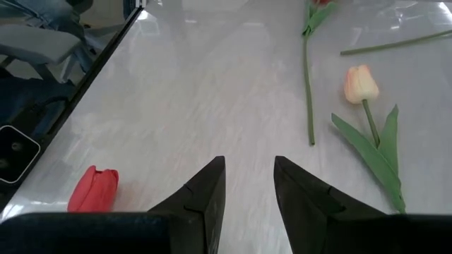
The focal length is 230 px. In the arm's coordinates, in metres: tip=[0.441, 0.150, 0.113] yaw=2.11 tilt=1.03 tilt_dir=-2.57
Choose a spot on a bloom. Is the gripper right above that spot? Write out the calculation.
Bloom: at (361, 90)
Where the gripper would land: (248, 227)
Offset right in the image ≈ 0.130 m
Offset up in the image ≈ 0.131 m
Image right, in the arm's axes = (cos(yaw), sin(yaw)) = (cos(2.11), sin(2.11)) = (-0.513, 0.858)
Image up, in the arm's axes = (-sin(yaw), cos(yaw)) = (-0.858, -0.513)
Move = offset right × image right + offset up × image up = 0.130 × (-0.513, 0.858) + 0.131 × (-0.858, -0.513) = (-0.179, 0.044) m
New position = tip + move = (0.441, 0.150) + (-0.179, 0.044) = (0.262, 0.194) m
Distance to move = √((-0.179)² + 0.044²) = 0.184 m
Lined up (within 0.02 m)? 0.184 ≥ 0.02, so no
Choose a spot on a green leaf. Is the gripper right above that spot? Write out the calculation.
Green leaf: at (378, 165)
Where the gripper would land: (248, 227)
Offset right in the image ≈ 0.126 m
Offset up in the image ≈ 0.051 m
Image right, in the arm's axes = (cos(yaw), sin(yaw)) = (cos(2.11), sin(2.11)) = (-0.513, 0.858)
Image up, in the arm's axes = (-sin(yaw), cos(yaw)) = (-0.858, -0.513)
Move = offset right × image right + offset up × image up = 0.126 × (-0.513, 0.858) + 0.051 × (-0.858, -0.513) = (-0.108, 0.082) m
New position = tip + move = (0.441, 0.150) + (-0.108, 0.082) = (0.333, 0.232) m
Distance to move = √((-0.108)² + 0.082²) = 0.136 m
Lined up (within 0.02 m)? 0.136 ≥ 0.02, so no
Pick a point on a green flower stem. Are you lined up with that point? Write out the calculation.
Green flower stem: at (410, 41)
Where the gripper would land: (248, 227)
Offset right in the image ≈ 0.248 m
Offset up in the image ≈ 0.247 m
Image right, in the arm's axes = (cos(yaw), sin(yaw)) = (cos(2.11), sin(2.11)) = (-0.513, 0.858)
Image up, in the arm's axes = (-sin(yaw), cos(yaw)) = (-0.858, -0.513)
Move = offset right × image right + offset up × image up = 0.248 × (-0.513, 0.858) + 0.247 × (-0.858, -0.513) = (-0.339, 0.086) m
New position = tip + move = (0.441, 0.150) + (-0.339, 0.086) = (0.102, 0.236) m
Distance to move = √((-0.339)² + 0.086²) = 0.350 m
Lined up (within 0.02 m)? 0.350 ≥ 0.02, so no
